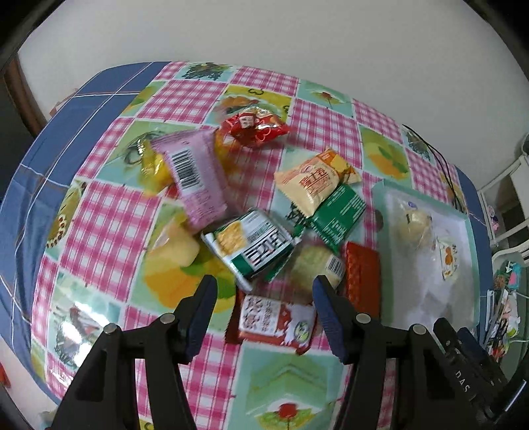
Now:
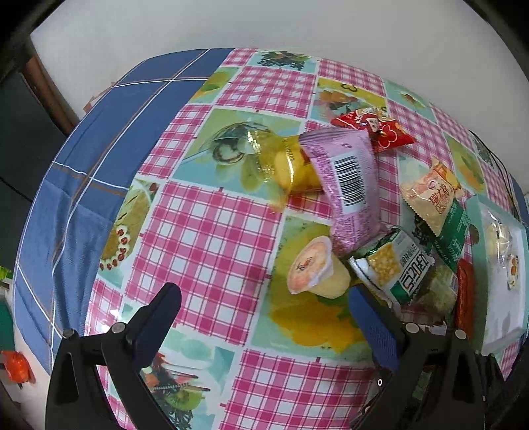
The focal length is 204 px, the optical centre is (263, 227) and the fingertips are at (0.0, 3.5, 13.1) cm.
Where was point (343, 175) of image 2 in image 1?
[179, 165]
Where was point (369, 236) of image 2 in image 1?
[216, 215]
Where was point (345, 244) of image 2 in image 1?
[193, 221]
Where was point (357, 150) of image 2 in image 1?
[194, 145]
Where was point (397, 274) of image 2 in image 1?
[242, 248]
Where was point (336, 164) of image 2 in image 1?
[173, 157]
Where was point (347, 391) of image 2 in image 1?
[211, 358]
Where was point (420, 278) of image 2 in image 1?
[272, 255]
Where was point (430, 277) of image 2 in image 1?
[295, 256]
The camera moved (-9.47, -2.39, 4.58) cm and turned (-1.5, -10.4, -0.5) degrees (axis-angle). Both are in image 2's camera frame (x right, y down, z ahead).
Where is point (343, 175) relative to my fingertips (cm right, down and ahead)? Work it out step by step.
Match in image 1: (179, 165)
Lens distortion: too large to triangulate
Depth ≈ 12.2 cm
Right of the camera ≈ 5.2 cm
Down from the camera ≈ -3.4 cm
From the fingertips = (right, down, depth) − fingertips = (5.2, -3.4, 12.2) − (0.0, 3.5, 13.1) = (5.2, -6.9, -0.9) cm
If I closed now, would that point be between the fingertips? no
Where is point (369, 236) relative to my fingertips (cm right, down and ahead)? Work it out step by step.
Match in image 1: (216, 215)
Lens distortion: too large to triangulate
Depth ≈ 14.4 cm
Right of the camera ≈ 8.3 cm
Down from the camera ≈ 0.7 cm
From the fingertips = (right, down, depth) − fingertips = (8.3, 0.7, 14.4) − (0.0, 3.5, 13.1) = (8.3, -2.8, 1.3) cm
If I closed now, would that point be between the fingertips? no
